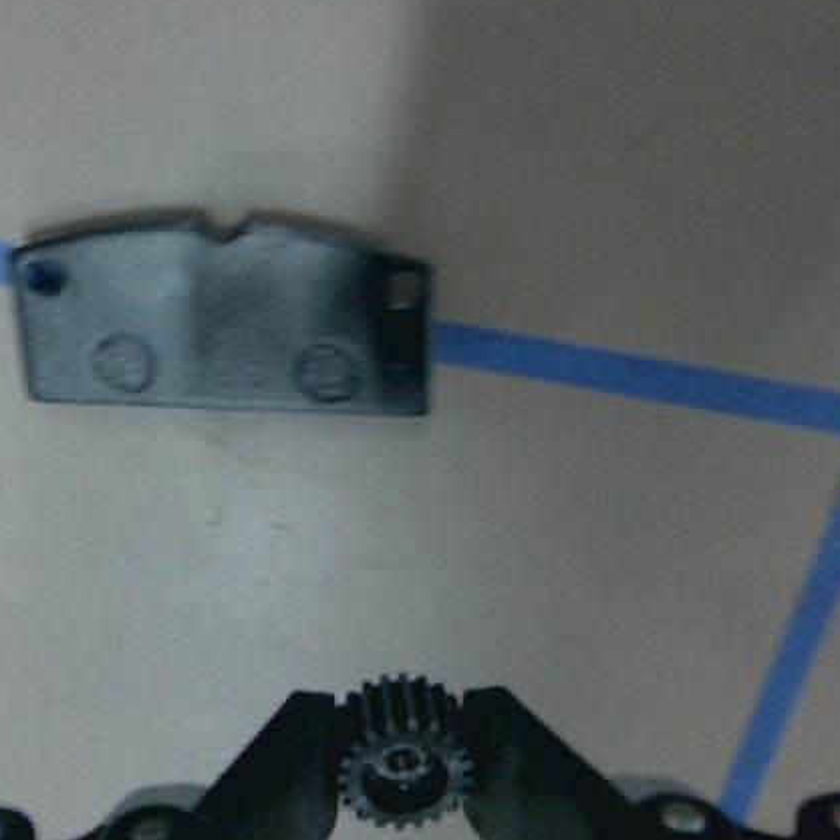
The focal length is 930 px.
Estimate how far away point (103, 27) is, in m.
0.186
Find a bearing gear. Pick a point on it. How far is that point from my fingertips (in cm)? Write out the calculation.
Where the fingertips would meet: pixel (396, 731), depth ≈ 16.0 cm
Bearing gear: pixel (405, 770), depth ≈ 13.5 cm
Ahead = object depth - fingertip depth = 13.5 - 16.0 = -2.5 cm
Right of the fingertips ≈ -0.1 cm
Down from the fingertips ≈ -0.4 cm
Straight-line distance = sqrt(ahead^2 + right^2 + down^2) = sqrt((-2.5)^2 + (-0.1)^2 + (-0.4)^2) = 2.5 cm
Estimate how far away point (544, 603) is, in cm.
23.2
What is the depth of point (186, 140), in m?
0.194
